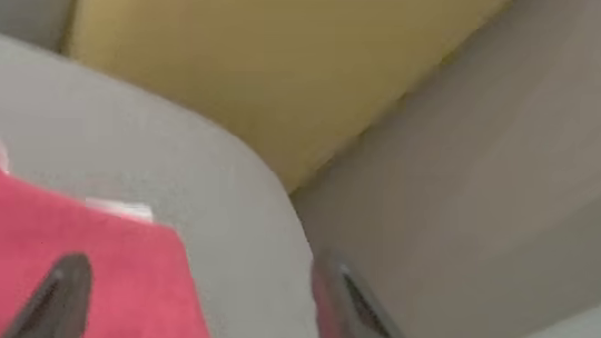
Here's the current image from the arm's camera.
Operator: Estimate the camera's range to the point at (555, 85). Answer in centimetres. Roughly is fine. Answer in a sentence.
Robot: Relative to the camera, the point at (555, 85) sits at a depth of 49 cm.
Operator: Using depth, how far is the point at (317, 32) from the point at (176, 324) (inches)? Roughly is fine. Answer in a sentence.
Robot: Going straight from the point at (317, 32) to the point at (176, 324) covers 14 in.
